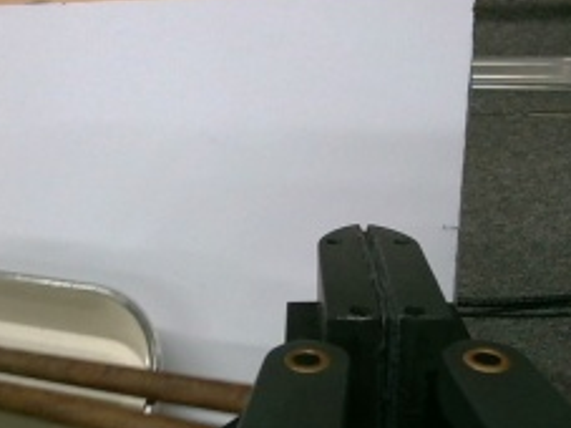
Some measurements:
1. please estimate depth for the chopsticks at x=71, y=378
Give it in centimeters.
About 13 cm from the camera.
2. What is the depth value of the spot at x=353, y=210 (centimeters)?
The camera is 17 cm from the spot at x=353, y=210.
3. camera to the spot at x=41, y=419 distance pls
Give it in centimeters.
Depth: 14 cm.
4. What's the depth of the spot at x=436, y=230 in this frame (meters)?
0.16 m, roughly.
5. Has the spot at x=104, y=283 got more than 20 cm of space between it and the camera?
no
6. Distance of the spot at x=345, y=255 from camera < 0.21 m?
yes
